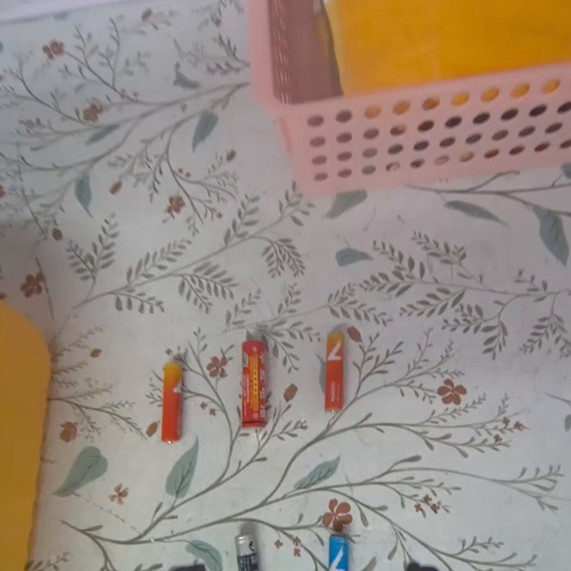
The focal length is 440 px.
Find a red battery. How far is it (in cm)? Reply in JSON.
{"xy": [254, 349], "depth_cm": 26.0}
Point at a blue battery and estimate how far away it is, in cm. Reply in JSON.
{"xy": [337, 550], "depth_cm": 23.2}
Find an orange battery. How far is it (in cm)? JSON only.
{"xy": [333, 338], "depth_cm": 26.2}
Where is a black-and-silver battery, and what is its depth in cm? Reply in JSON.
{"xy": [245, 544], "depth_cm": 23.4}
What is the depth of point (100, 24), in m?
0.366
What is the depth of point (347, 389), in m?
0.261
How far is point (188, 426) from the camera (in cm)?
26.4
